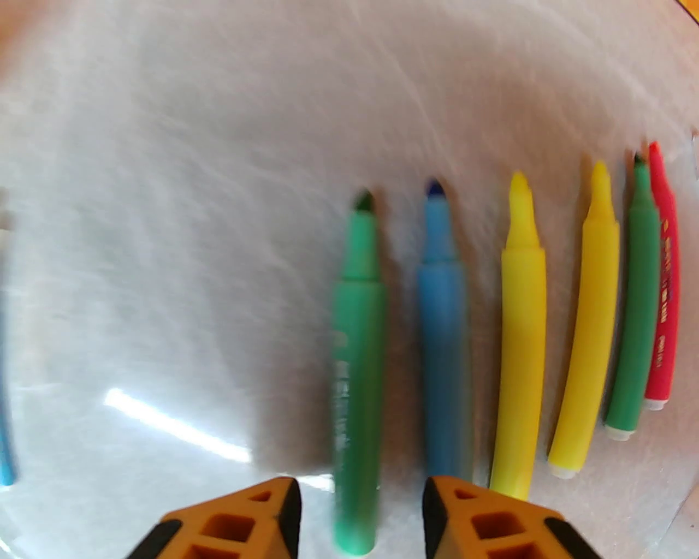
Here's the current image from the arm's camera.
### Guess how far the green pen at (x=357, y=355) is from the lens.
0.099 m, roughly.

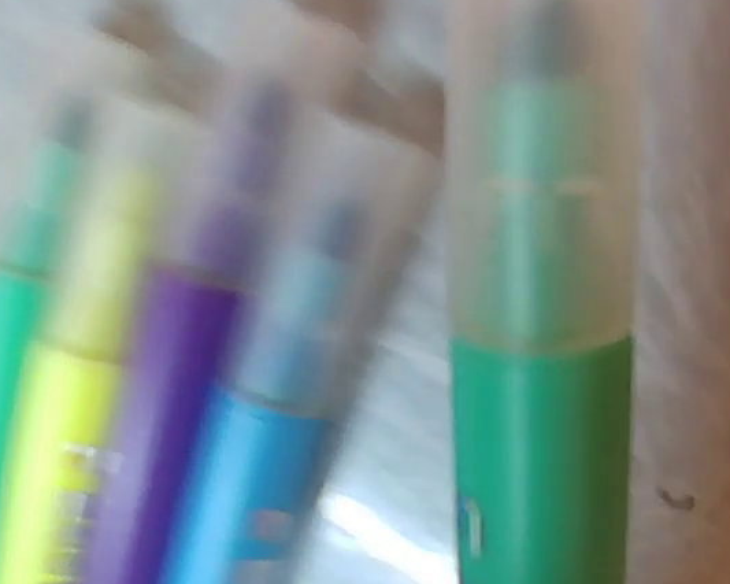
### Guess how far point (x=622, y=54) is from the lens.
0.101 m, roughly.

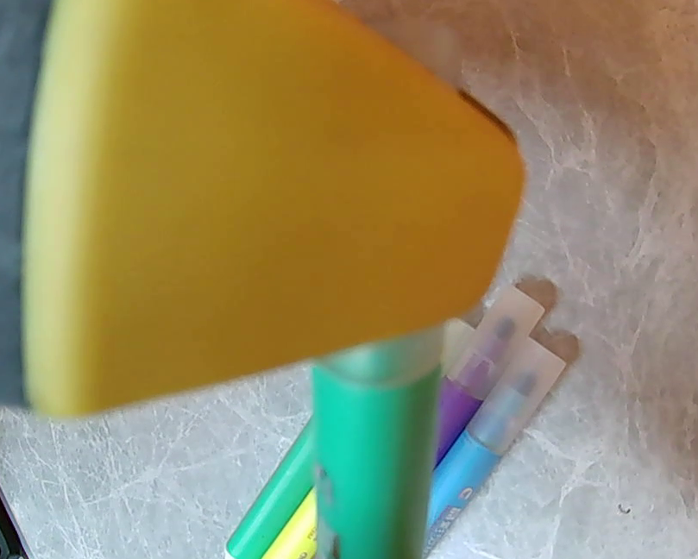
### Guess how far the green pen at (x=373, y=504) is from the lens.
0.066 m, roughly.

